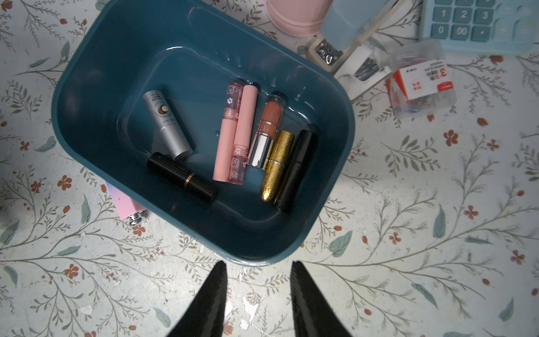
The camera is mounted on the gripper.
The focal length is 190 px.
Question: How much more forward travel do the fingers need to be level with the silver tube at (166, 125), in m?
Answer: Estimated 0.135 meters.

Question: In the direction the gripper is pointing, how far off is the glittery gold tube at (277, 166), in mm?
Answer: 117 millimeters along the approach axis.

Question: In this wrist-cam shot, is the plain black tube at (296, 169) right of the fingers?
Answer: yes

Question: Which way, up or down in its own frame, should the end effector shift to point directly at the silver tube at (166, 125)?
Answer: You'd move up.

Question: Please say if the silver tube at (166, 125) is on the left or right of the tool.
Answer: Pretty sure it's left.

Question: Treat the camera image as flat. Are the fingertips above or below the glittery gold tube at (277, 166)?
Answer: In the camera image, the fingertips are below the glittery gold tube at (277, 166).

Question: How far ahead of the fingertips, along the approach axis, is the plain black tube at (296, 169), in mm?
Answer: It's 114 millimeters.

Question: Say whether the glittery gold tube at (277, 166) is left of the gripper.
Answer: no

